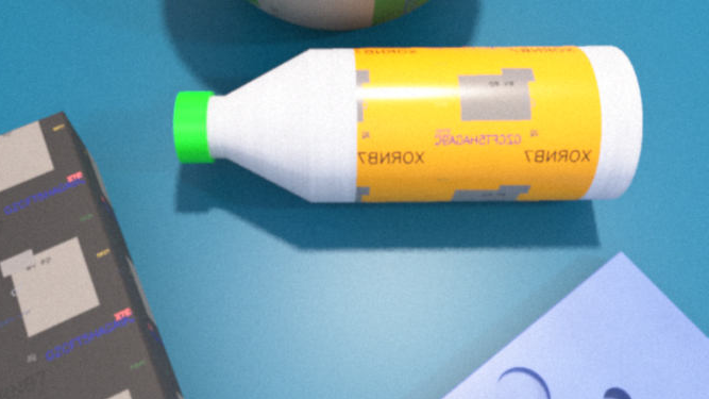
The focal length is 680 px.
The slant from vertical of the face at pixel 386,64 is 73°.
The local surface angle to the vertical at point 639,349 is 90°.
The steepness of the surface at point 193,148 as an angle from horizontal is 66°.
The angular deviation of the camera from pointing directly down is 25°.
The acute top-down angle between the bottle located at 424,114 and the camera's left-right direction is 2°.
